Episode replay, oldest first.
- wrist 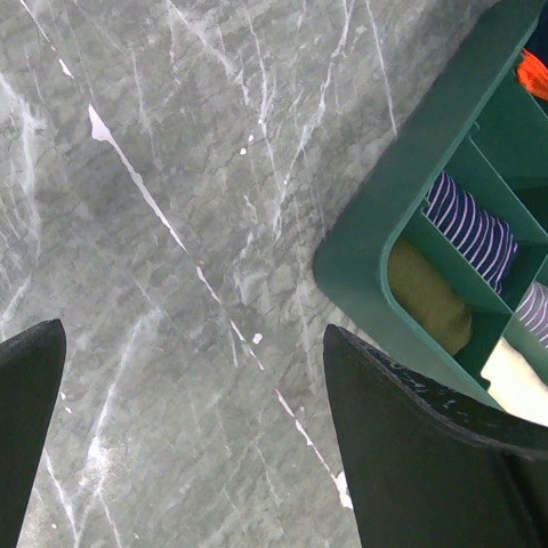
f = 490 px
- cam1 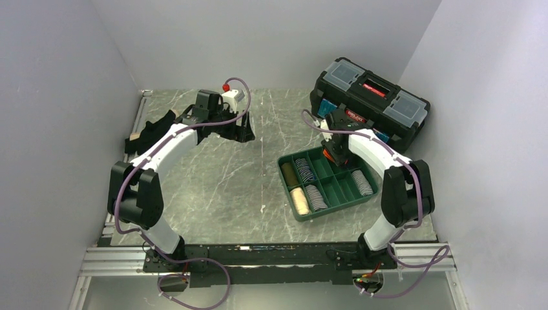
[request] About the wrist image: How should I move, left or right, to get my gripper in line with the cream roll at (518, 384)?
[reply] Right.
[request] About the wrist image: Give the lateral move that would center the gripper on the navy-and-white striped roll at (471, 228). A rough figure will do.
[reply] 17 cm right.
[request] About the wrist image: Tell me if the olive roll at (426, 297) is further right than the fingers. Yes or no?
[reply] Yes.
